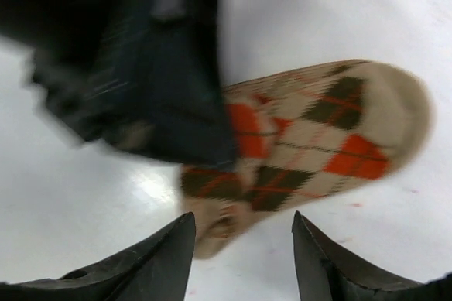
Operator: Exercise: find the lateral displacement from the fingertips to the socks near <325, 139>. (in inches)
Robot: right 2.0 in
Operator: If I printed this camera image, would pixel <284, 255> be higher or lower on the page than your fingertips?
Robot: lower
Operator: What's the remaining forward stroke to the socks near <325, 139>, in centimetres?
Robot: 6.7 cm
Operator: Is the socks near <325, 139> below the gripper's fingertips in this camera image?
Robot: no
